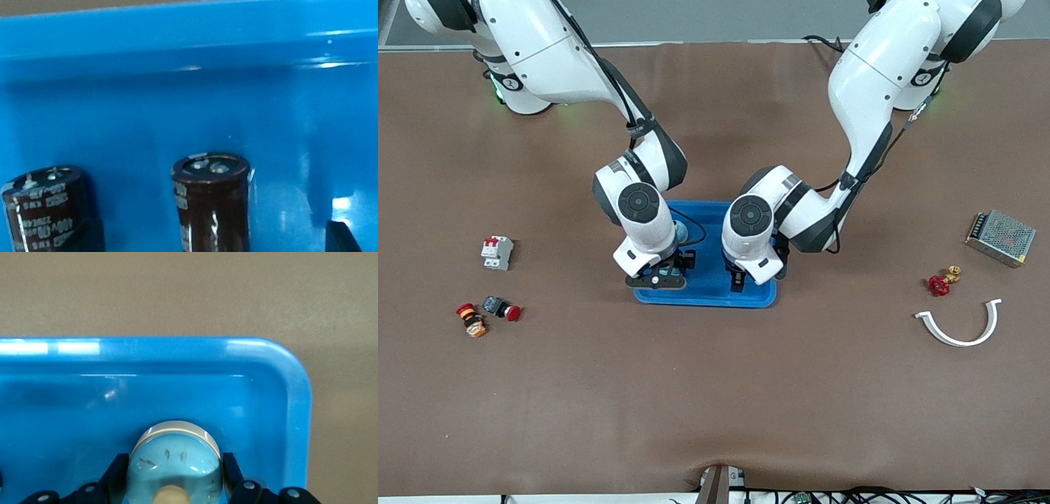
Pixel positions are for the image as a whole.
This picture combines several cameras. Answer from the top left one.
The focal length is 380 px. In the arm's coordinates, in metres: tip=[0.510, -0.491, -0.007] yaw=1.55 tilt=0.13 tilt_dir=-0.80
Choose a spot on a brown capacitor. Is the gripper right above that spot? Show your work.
Brown capacitor: at (214, 236)
Going straight down, the gripper lands at: (215, 241)
Error right in the picture ~ 0.005 m
Error up in the picture ~ 0.018 m
Picture right, in the arm's axes = (cos(yaw), sin(yaw)) = (cos(1.55), sin(1.55)) = (0.021, 1.000)
Picture up, in the arm's axes = (-sin(yaw), cos(yaw)) = (-1.000, 0.021)
Move = error right * picture right + error up * picture up = 0.005 * (0.021, 1.000) + 0.018 * (-1.000, 0.021) = (-0.018, 0.005) m
Target = tip + move = (0.510, -0.491) + (-0.018, 0.005) = (0.492, -0.486) m
Length of the move = sqrt((-0.018)**2 + 0.005**2) = 0.019 m
Lined up (within 0.02 m)? 0.019 < 0.02, so yes
